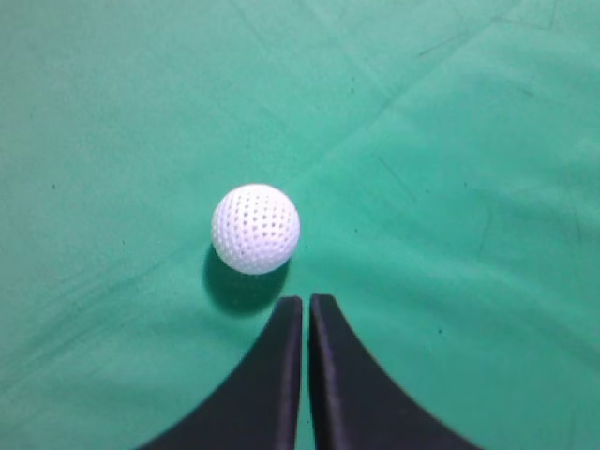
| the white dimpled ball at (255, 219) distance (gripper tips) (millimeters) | 80 |
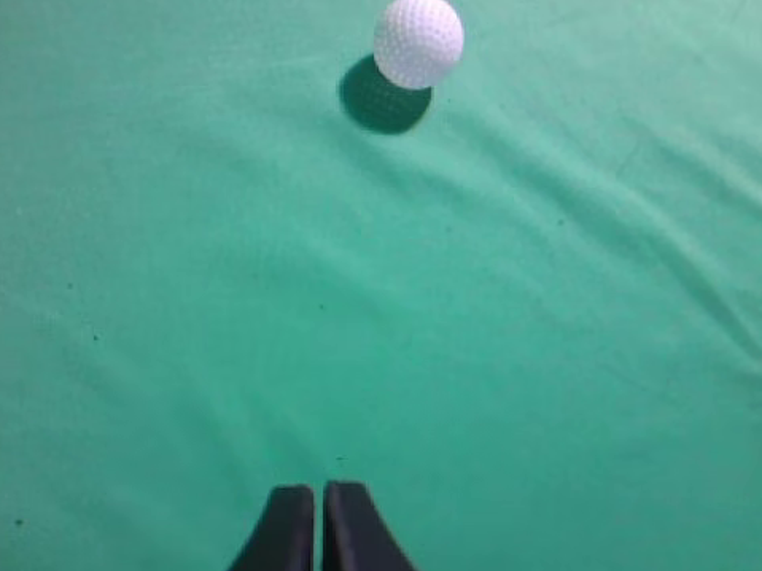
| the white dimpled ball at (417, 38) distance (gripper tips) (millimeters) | 268 |
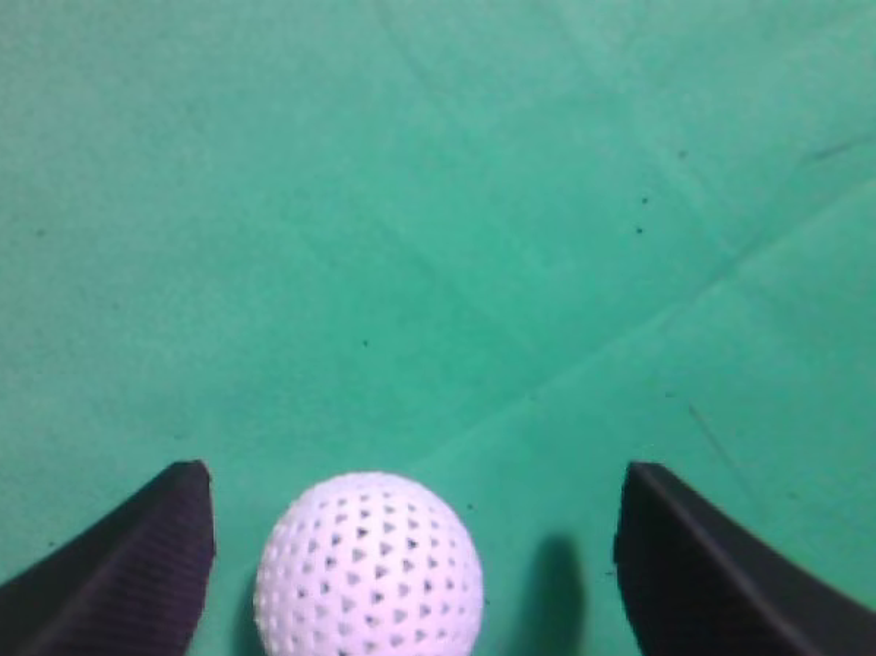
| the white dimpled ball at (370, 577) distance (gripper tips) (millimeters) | 14 |
